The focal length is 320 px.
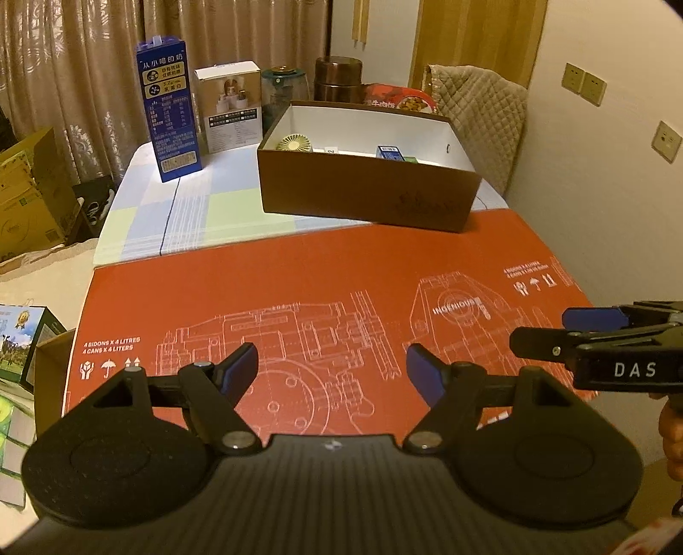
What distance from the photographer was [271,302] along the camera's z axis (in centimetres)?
39.8

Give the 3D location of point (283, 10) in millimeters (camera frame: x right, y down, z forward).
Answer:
(-230, -1205, 1090)

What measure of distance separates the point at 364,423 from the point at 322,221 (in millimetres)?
321

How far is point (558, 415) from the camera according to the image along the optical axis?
0.189 ft

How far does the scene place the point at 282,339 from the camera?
0.362 m

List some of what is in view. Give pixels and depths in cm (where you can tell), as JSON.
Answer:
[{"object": "brown box", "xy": [367, 201], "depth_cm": 48.4}, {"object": "tall blue carton", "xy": [169, 107], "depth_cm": 47.1}, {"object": "glass jar", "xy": [284, 92]}, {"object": "white carton", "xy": [229, 109], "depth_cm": 59.4}, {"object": "red printed sheet", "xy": [325, 273], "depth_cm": 43.7}, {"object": "brown canister", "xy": [338, 81], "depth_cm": 61.9}]

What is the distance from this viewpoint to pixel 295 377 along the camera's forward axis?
0.330 meters

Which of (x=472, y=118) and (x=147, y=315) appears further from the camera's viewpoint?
(x=472, y=118)

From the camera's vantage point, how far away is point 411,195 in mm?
466

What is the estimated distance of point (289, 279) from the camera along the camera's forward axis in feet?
1.401

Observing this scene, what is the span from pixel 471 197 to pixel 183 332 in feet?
1.488

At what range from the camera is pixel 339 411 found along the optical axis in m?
0.306

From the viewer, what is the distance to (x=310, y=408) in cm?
30.6

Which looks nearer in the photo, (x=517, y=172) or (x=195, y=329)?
(x=195, y=329)

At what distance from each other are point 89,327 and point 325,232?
0.386m

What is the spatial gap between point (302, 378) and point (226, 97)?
0.573 m

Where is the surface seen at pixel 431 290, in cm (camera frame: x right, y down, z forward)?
(13.6, 2.5, 42.5)
